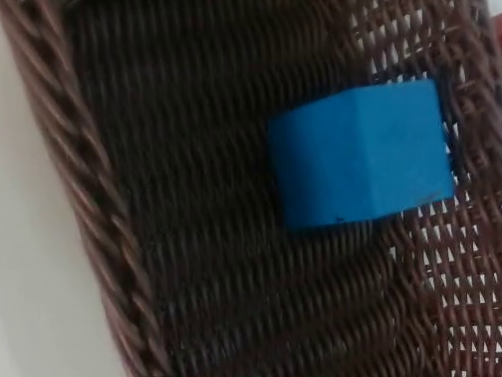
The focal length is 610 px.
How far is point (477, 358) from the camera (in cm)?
29.0
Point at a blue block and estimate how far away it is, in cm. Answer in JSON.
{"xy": [357, 156], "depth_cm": 22.9}
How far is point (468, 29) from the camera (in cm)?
25.6
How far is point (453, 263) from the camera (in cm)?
28.5
